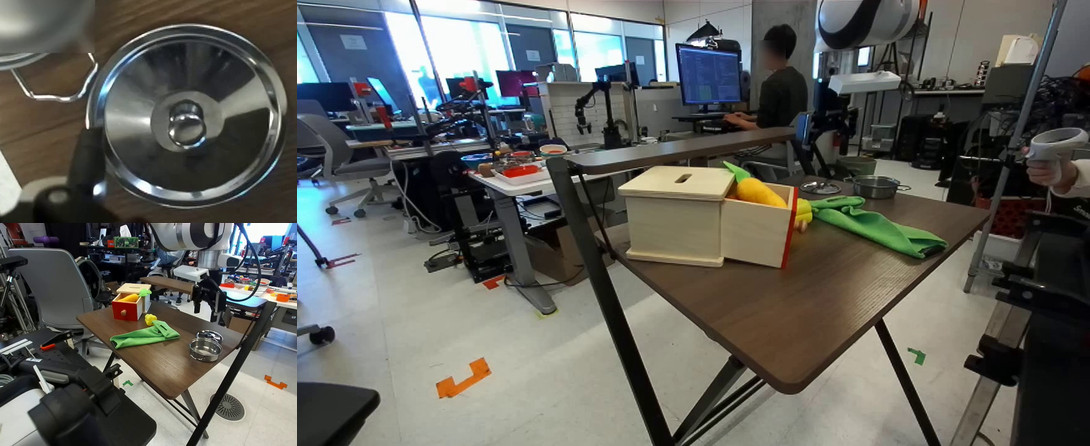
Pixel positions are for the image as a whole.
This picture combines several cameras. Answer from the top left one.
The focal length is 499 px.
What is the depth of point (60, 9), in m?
0.22
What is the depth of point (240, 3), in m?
0.22
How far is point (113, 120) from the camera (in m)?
0.24
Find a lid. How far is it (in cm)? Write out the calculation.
Position in the image: (192, 167)
Edges: (150, 30), (229, 201)
Apparent size = √((229 - 150)² + (201 - 30)²) = 188 px
Real size ≈ 9.7 cm
Distance = focal length × real size / apparent size = 499 × 9.7 / 188 = 25.7 cm
